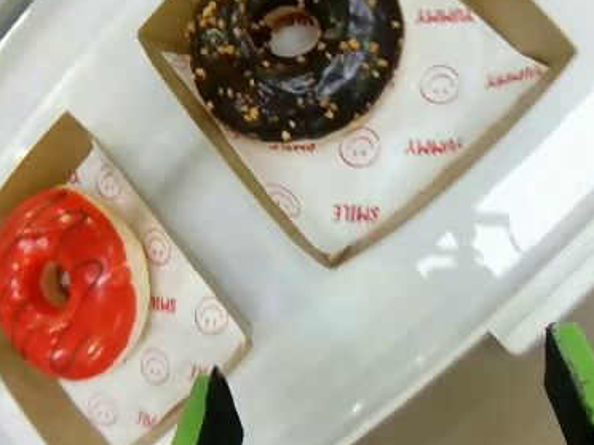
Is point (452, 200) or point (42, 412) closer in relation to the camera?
point (452, 200)

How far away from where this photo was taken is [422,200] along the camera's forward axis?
9.52 inches

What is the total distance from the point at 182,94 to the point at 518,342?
0.566ft

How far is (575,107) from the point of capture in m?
0.22

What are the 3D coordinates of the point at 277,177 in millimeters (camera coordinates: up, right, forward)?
(20, -9, 258)

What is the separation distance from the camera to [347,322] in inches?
9.95

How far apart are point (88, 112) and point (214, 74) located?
9.2cm

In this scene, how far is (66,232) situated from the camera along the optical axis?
255mm

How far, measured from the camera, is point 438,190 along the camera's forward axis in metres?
0.24

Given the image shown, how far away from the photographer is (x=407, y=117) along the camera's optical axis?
242mm

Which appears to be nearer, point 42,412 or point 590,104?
point 590,104

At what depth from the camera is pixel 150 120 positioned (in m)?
0.28

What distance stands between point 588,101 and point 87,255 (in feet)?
0.76

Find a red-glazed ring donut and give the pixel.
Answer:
[58, 281]

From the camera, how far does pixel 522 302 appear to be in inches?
8.42

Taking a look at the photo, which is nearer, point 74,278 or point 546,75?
point 546,75

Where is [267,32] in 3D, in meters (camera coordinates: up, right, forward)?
(0.079, -0.013, 0.233)

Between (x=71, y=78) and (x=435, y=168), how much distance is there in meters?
0.19
